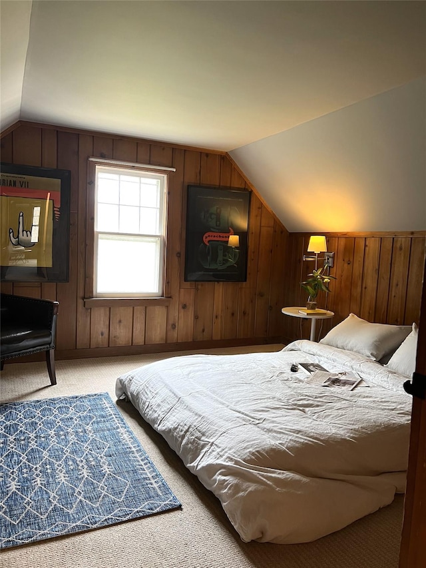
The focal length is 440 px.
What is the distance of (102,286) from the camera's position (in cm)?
482

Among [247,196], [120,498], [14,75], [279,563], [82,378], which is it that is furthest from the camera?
[247,196]

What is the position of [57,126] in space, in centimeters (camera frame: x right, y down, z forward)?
(-154, -156, 436)

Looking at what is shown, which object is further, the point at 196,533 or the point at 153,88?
the point at 153,88

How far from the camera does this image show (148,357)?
4836mm

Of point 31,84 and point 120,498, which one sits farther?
point 31,84

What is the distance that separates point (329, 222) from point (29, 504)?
155 inches

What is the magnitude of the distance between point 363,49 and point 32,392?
133 inches

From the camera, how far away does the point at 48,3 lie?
212 centimetres

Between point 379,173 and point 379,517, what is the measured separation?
2.71 meters

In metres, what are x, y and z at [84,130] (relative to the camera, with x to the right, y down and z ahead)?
(-1.31, -1.56, 4.48)

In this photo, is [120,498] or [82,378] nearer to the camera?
[120,498]

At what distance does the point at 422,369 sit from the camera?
106 centimetres

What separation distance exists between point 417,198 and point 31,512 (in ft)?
11.6

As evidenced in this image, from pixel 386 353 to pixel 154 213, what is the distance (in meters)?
2.86

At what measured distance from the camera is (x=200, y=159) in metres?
5.11

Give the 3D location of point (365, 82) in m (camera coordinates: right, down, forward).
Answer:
(1.01, -1.33, 2.90)

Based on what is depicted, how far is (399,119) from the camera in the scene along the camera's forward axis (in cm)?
317

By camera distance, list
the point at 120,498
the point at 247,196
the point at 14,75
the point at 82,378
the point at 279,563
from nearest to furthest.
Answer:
the point at 279,563 < the point at 120,498 < the point at 14,75 < the point at 82,378 < the point at 247,196

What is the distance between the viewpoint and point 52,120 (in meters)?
4.18

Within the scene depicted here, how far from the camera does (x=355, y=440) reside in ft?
7.44

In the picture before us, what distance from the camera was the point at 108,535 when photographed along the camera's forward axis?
1.97m

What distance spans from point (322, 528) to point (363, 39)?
95.3 inches
